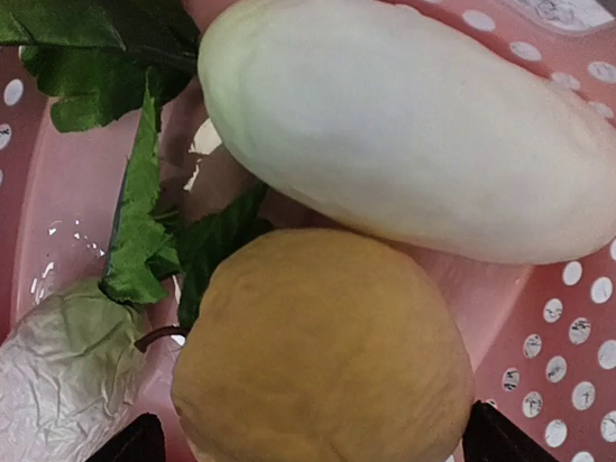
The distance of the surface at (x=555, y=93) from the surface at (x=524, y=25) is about 0.7in.
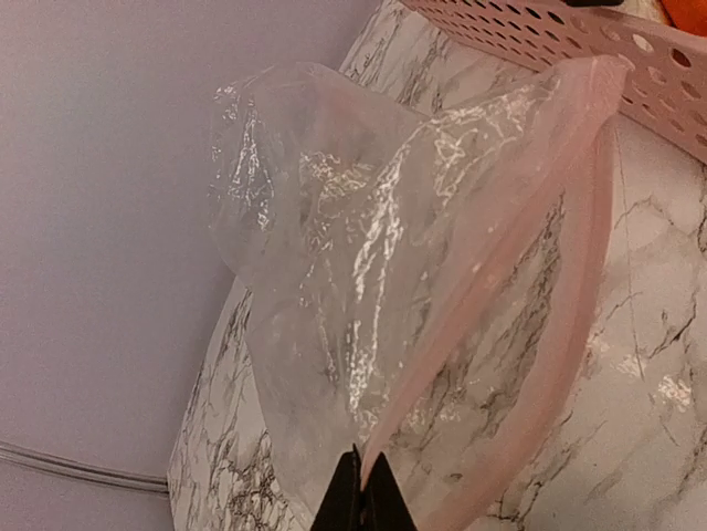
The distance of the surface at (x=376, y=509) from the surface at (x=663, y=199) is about 6.4in.
